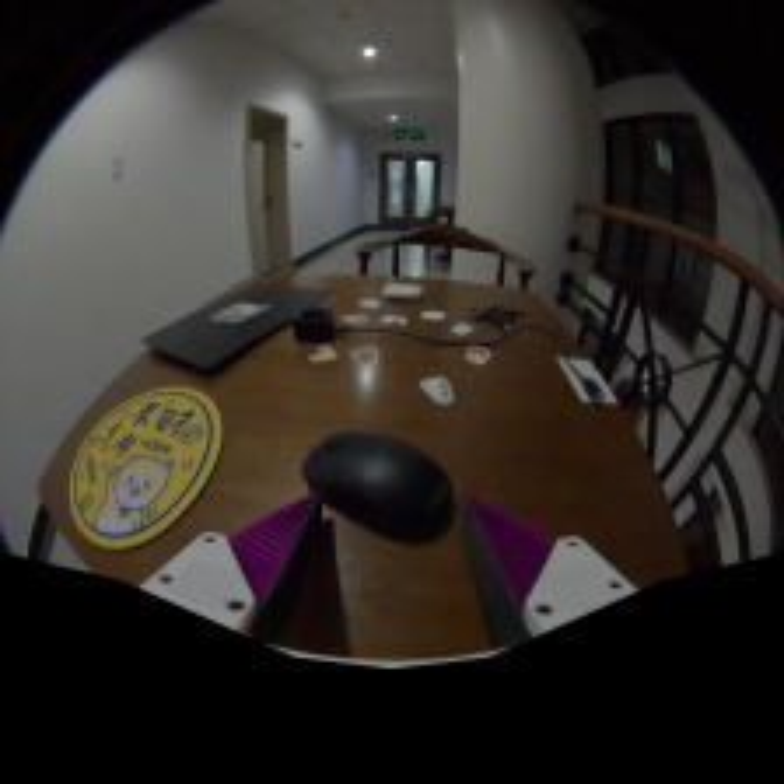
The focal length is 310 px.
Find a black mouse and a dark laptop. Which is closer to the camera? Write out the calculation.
Black mouse: at (386, 484), depth ≈ 18.2 cm
Dark laptop: at (197, 341), depth ≈ 38.5 cm
Comparison: 18.2 < 38.5
Closer to the camera: black mouse
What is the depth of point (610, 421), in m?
0.277
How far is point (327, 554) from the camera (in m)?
0.173
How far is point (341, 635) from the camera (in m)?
0.129
